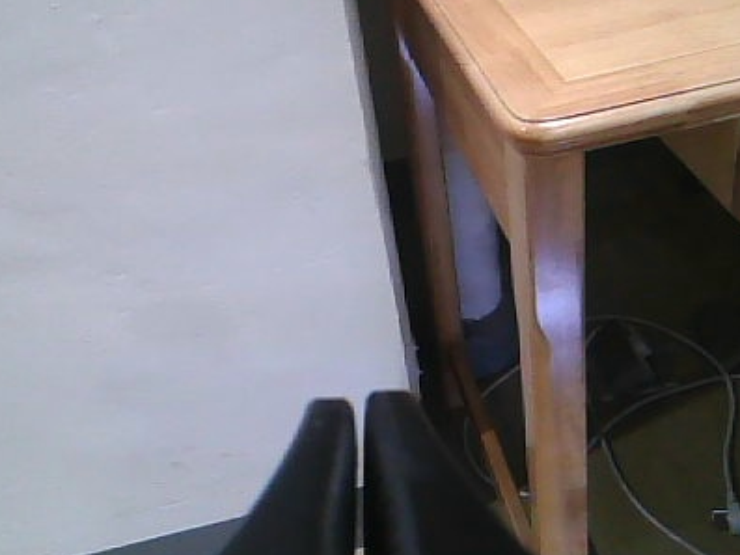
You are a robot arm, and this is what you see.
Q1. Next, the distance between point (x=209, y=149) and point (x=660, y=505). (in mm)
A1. 766 mm

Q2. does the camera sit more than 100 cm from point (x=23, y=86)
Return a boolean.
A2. false

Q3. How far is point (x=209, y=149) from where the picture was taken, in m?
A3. 0.828 m

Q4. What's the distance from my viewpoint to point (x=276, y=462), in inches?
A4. 42.6 in

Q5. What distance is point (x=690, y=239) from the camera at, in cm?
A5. 162.4 cm

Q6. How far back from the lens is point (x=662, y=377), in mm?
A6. 1388 mm

